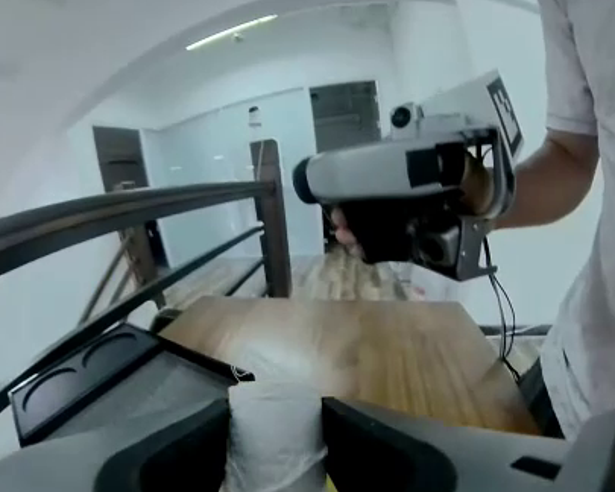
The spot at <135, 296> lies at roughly 41.7 cm from the camera.
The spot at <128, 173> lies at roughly 338.5 cm from the camera.
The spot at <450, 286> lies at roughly 164.2 cm from the camera.
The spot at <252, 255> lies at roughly 407.3 cm from the camera.
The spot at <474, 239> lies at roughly 13.7 cm from the camera.
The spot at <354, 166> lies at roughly 10.4 cm from the camera.
